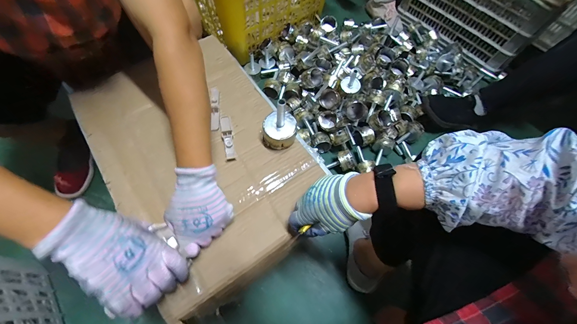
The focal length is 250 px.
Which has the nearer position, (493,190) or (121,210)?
(493,190)

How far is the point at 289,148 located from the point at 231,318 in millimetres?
453

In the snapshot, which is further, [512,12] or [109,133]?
[512,12]

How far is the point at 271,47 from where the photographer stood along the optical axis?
91.3cm

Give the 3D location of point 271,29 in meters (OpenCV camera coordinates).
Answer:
(-0.067, -0.520, 0.967)

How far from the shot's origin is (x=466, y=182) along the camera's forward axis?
0.259m

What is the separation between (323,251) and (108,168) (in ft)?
1.781

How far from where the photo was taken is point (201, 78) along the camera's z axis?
14.54 inches

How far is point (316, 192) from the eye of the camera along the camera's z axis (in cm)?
35.2

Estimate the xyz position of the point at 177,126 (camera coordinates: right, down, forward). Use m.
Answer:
(-0.163, -0.053, 0.362)

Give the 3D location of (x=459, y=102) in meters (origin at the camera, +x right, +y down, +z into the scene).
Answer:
(0.559, -0.194, 0.805)

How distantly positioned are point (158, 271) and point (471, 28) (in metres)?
1.322

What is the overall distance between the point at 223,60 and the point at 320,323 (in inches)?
26.87

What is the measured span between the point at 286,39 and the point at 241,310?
906 millimetres

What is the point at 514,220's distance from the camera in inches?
10.22

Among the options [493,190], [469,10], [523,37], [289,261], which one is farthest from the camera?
[469,10]

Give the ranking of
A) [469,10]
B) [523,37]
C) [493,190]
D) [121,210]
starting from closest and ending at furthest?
[493,190] → [121,210] → [523,37] → [469,10]

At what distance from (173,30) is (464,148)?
15.70 inches

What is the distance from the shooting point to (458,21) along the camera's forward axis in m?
1.020

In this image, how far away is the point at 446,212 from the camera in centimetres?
28.1

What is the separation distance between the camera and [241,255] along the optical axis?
39.4 centimetres

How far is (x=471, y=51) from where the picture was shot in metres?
1.049
